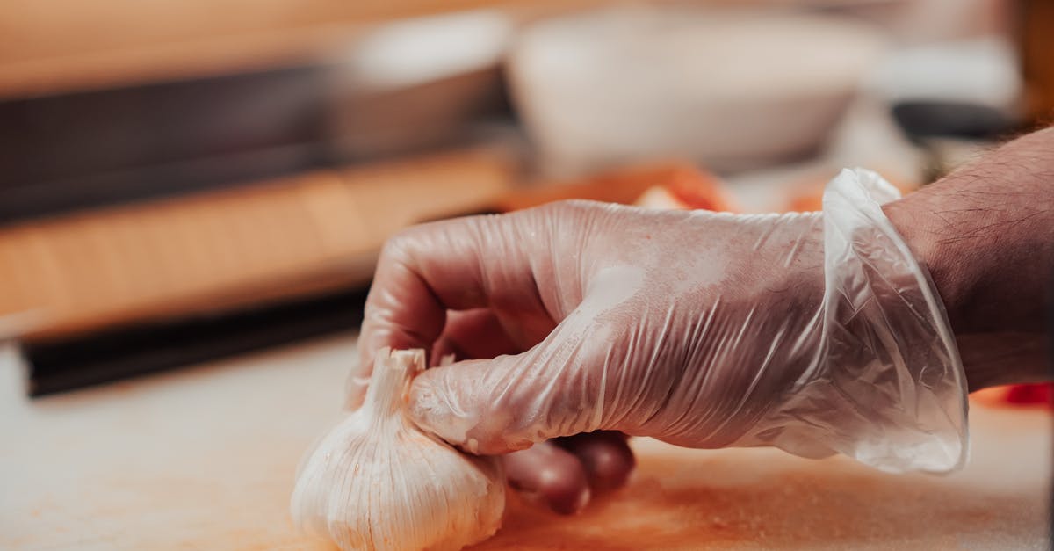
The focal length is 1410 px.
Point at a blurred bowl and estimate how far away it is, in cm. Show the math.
Position in the image: (686, 87)
Edge pixels: (516, 96), (863, 74)
Span in pixels = sqrt((863 - 516)**2 + (96 - 74)**2) = 348 px
Physical span ~ 19.1 cm
Depth = focal length * physical span / span in pixels = 1410 * 19.1 / 348 = 77.4 cm
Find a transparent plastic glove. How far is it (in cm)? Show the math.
Position in the image: (678, 330)
Edge pixels: (370, 309), (956, 351)
Span in pixels = sqrt((956 - 370)**2 + (351 - 309)**2) = 588 px
Physical span ~ 16.6 cm
Depth = focal length * physical span / span in pixels = 1410 * 16.6 / 588 = 39.8 cm
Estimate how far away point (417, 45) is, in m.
0.825
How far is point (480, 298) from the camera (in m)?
0.432
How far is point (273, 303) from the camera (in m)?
0.568
